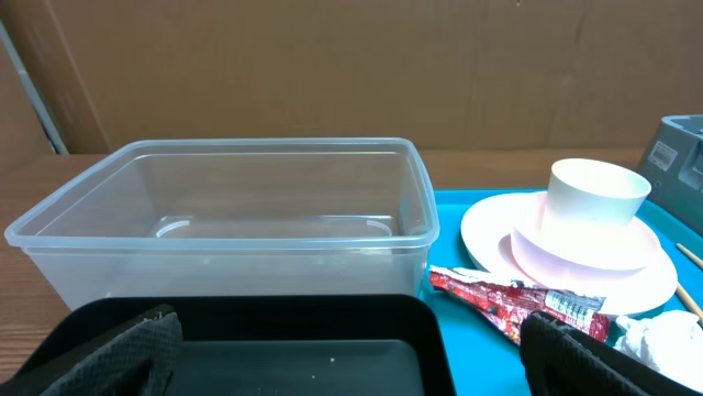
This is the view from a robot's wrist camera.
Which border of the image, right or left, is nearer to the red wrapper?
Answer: Right.
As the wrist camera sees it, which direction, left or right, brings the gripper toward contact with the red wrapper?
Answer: Right.
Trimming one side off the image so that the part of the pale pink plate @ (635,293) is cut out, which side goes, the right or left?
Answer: Right.
